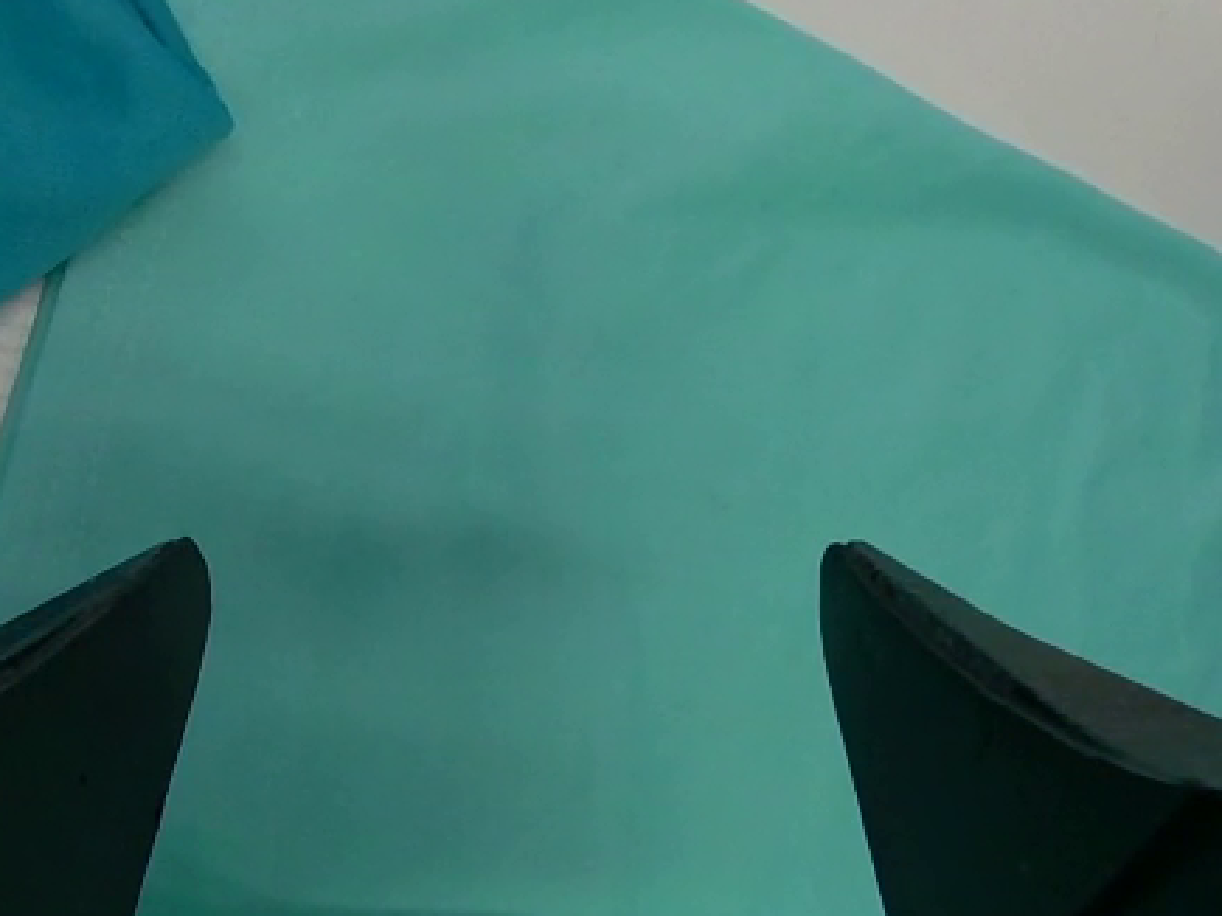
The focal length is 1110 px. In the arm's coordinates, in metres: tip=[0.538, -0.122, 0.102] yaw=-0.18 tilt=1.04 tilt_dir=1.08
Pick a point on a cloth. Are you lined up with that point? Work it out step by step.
Cloth: at (574, 299)
Going straight down, the gripper lands at: (344, 548)
Offset right in the image ≈ 0.050 m
Offset up in the image ≈ 0.055 m
Image right, in the arm's axes = (cos(yaw), sin(yaw)) = (cos(-0.18), sin(-0.18)) = (0.984, -0.179)
Image up, in the arm's axes = (-sin(yaw), cos(yaw)) = (0.179, 0.984)
Move = offset right × image right + offset up × image up = 0.050 × (0.984, -0.179) + 0.055 × (0.179, 0.984) = (0.059, 0.045) m
Target = tip + move = (0.538, -0.122) + (0.059, 0.045) = (0.597, -0.077) m
Distance to move = √(0.059² + 0.045²) = 0.074 m
Lined up (within 0.02 m)? 0.074 ≥ 0.02, so no
